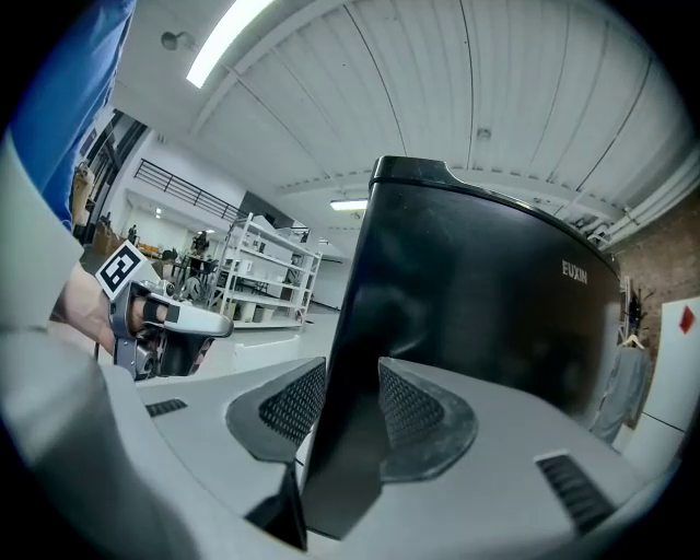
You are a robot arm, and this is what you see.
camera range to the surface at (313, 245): 4.58 m
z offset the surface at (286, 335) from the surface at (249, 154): 1.05 m
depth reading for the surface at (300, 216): 4.07 m
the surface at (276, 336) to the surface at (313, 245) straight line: 2.64 m
